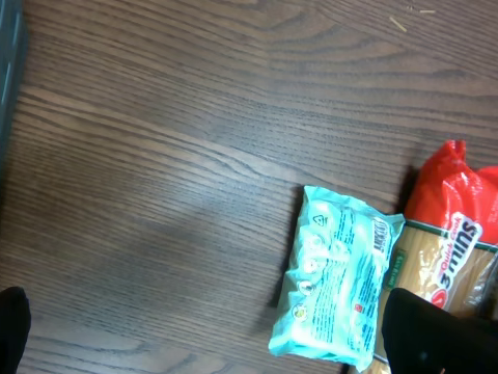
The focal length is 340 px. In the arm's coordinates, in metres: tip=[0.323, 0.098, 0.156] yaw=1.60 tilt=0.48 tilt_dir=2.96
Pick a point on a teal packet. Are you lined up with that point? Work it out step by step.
Teal packet: at (347, 235)
Where the gripper would land: (177, 233)
Gap right in the picture ≈ 0.125 m
Gap up in the picture ≈ 0.001 m
Picture right, in the arm's axes = (cos(yaw), sin(yaw)) = (cos(1.60), sin(1.60)) = (-0.029, 1.000)
Picture up, in the arm's axes = (-sin(yaw), cos(yaw)) = (-1.000, -0.029)
Move = gap right × picture right + gap up × picture up = 0.125 × (-0.029, 1.000) + 0.001 × (-1.000, -0.029) = (-0.005, 0.125) m
Goal = tip + move = (0.323, 0.098) + (-0.005, 0.125) = (0.318, 0.223) m
Distance to move = √((-0.005)² + 0.125²) = 0.125 m
Lined up (within 0.02 m)? 0.125 ≥ 0.02, so no
